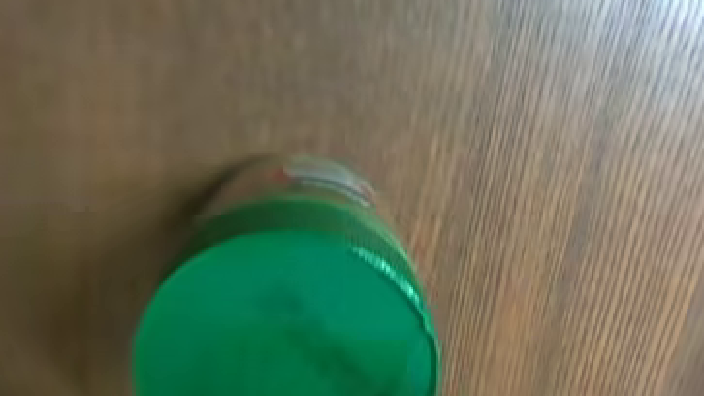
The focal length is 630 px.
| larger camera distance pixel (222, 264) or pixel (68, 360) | pixel (68, 360) |
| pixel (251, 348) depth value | 13.1cm |
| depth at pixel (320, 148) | 20.5cm |
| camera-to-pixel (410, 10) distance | 19.6cm |
